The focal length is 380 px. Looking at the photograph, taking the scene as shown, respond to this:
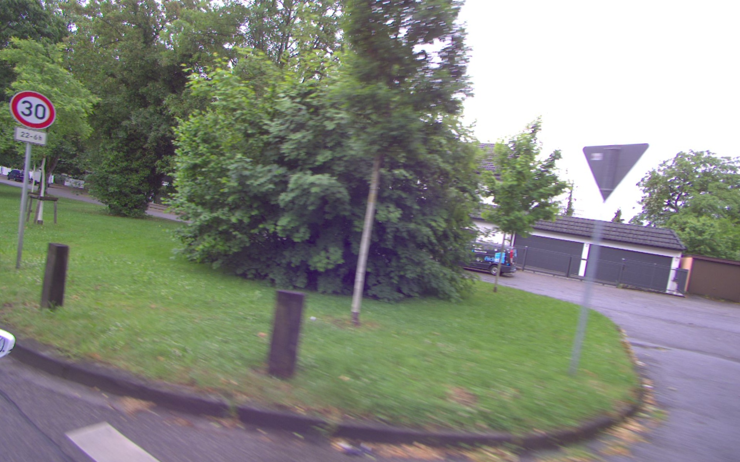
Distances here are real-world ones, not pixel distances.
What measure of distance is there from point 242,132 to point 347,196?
3.12 metres

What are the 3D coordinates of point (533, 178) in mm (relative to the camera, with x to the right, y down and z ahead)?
(6458, -2427, 15146)

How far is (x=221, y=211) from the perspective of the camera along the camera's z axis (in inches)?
355

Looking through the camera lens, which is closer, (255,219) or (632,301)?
(255,219)

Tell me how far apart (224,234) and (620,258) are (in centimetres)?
2933

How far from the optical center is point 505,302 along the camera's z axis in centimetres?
1223

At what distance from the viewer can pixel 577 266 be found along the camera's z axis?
2966 cm

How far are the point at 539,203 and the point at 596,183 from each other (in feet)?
35.8

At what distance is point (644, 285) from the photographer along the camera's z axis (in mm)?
27513

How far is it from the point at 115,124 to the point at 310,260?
2207 cm

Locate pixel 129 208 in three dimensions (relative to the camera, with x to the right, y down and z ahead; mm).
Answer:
(-15659, -2031, 24598)

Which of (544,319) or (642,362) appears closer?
(642,362)

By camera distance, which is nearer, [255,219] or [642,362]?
[642,362]

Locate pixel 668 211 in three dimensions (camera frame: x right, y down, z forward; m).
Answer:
(36.56, -3.48, 46.78)

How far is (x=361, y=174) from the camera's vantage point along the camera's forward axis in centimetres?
834

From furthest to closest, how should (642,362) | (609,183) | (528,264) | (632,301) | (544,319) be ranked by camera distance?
(528,264), (632,301), (544,319), (642,362), (609,183)

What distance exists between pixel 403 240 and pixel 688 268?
25.3 meters

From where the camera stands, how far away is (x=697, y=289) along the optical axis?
24.5 m

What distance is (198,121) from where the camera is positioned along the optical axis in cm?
951

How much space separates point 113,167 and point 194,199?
18.9 m

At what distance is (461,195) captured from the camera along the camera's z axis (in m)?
10.0

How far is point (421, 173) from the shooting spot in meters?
11.5

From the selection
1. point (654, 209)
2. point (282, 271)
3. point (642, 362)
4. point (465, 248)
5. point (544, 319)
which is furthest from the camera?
point (654, 209)
